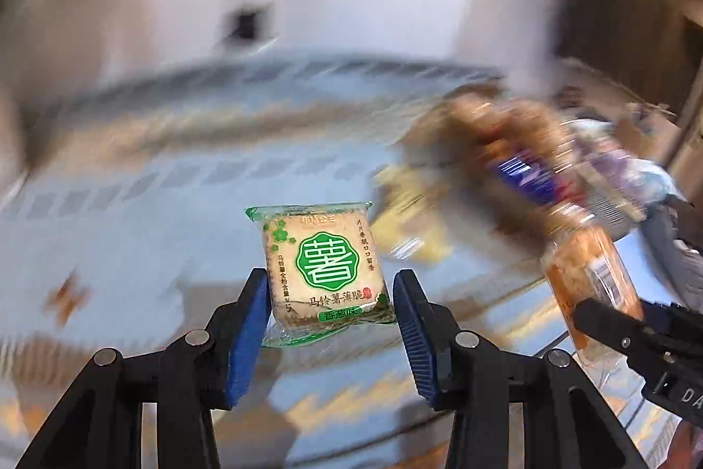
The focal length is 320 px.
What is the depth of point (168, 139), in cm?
27.0
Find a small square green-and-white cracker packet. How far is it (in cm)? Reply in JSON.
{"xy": [326, 279], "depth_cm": 11.3}
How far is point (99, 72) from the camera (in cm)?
27.1
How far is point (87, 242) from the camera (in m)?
0.204
